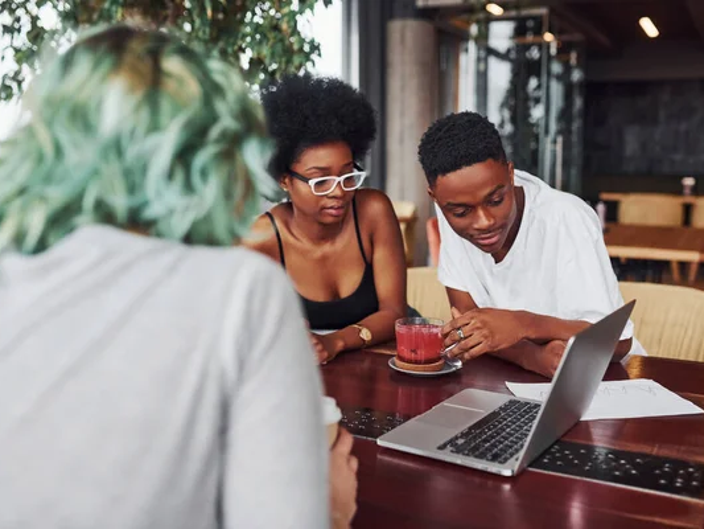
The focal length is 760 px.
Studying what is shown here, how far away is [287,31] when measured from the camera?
3471 mm

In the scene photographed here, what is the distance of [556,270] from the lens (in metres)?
1.79

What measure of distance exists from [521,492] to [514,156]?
22.2 ft

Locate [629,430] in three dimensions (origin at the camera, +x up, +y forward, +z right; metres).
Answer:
(-0.27, 1.24, 0.45)

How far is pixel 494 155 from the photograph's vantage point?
1.70m

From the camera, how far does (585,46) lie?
10.5 m

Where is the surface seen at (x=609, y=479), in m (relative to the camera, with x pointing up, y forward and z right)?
(-0.30, 1.05, 0.36)

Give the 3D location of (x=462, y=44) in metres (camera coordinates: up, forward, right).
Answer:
(2.23, 7.72, 1.13)

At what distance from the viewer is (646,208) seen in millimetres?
7568

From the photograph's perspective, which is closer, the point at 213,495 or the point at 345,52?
the point at 213,495

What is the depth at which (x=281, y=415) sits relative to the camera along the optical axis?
1.96ft

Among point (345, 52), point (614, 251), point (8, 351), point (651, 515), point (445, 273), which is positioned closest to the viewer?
point (8, 351)

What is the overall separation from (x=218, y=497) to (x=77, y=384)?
0.50 ft

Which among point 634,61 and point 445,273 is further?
point 634,61

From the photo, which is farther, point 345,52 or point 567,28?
point 567,28

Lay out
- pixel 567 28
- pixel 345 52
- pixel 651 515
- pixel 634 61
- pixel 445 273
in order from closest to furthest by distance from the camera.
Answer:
pixel 651 515
pixel 445 273
pixel 345 52
pixel 567 28
pixel 634 61

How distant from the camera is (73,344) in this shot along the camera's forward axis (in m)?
0.57

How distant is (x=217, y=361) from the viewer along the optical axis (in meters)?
0.59

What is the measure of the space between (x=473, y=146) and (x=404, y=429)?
2.35 feet

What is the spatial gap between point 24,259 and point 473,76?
7.45m

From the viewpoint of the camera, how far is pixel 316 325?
213cm

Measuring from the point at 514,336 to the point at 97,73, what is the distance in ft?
3.81

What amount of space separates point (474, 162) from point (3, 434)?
127cm
